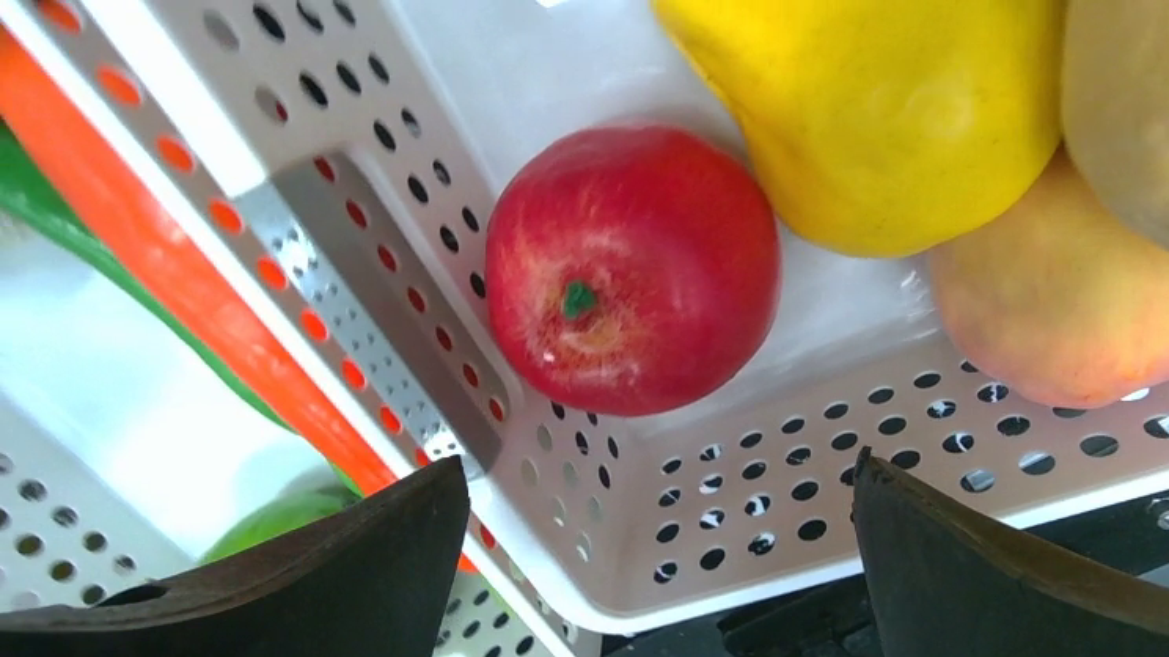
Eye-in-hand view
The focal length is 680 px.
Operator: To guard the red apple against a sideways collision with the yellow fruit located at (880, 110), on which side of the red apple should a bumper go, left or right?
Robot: Right.
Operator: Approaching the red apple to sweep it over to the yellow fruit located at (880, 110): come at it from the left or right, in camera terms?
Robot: Left.
